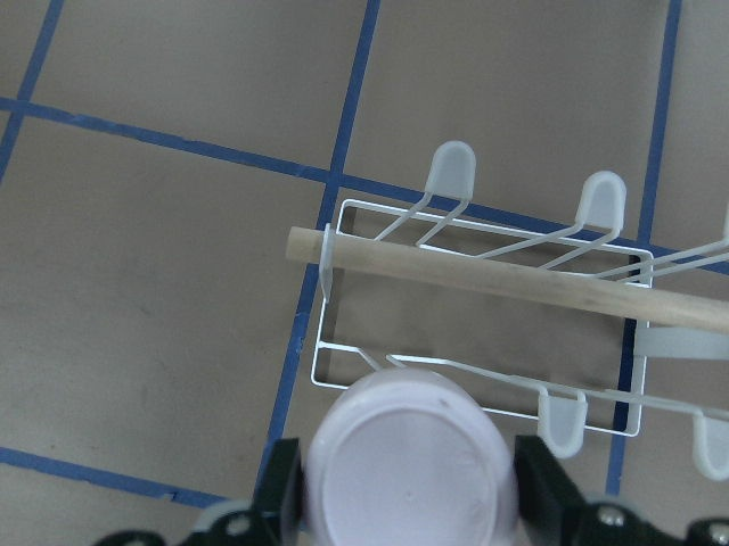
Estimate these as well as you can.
Depth reading at the spot at pixel [632, 67]?
1: 0.412 m
2: 0.219 m
3: 0.061 m
4: 0.116 m
1
Depth to the spot at pixel [313, 63], please.
1: 0.401 m
2: 0.693 m
3: 0.134 m
4: 0.232 m
1
Is the spot at pixel [402, 211] more distant from the camera than 0.3 m?
1: No
2: Yes
2
Depth to the spot at pixel [591, 505], please.
1: 0.243 m
2: 0.113 m
2
quick check: the spot at pixel [521, 319] or the spot at pixel [352, 263] closer to cam?
1: the spot at pixel [352, 263]
2: the spot at pixel [521, 319]
1
The spot at pixel [165, 298] — depth?
1: 0.371 m
2: 0.184 m
3: 0.749 m
1
